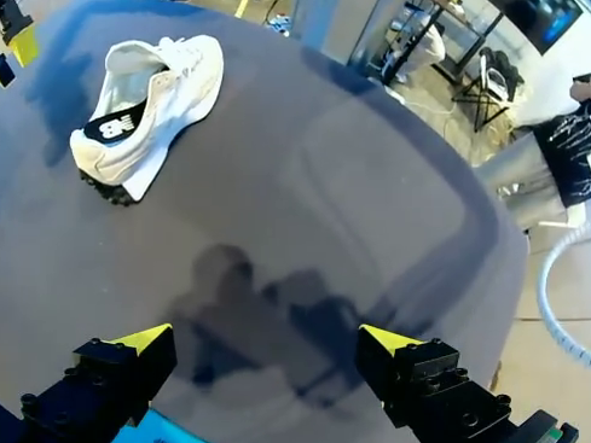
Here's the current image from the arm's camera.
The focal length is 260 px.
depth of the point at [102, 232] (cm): 27
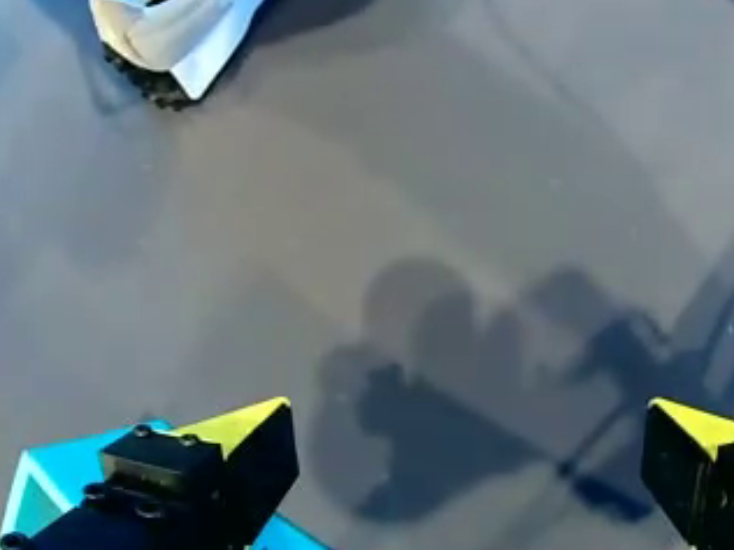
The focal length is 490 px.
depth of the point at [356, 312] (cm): 32
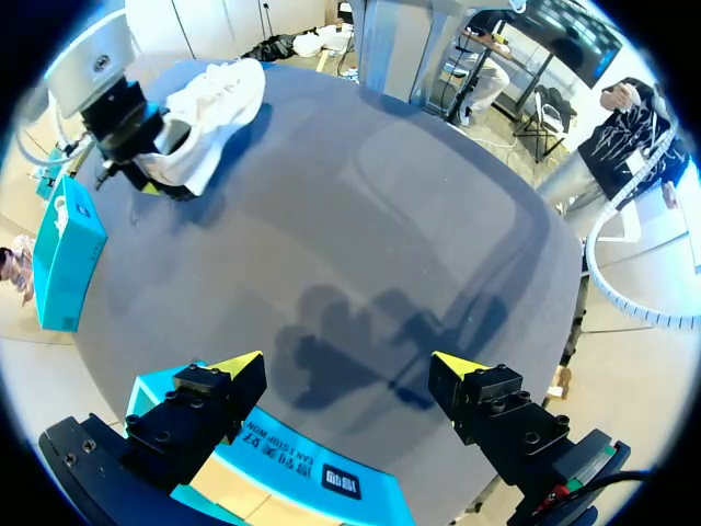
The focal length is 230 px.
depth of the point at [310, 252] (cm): 33
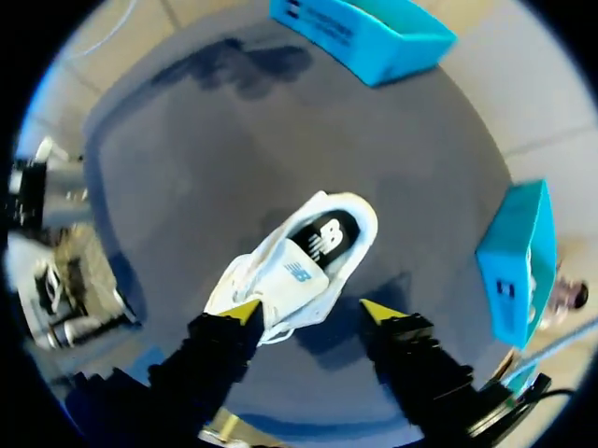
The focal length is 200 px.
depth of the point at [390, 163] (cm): 30
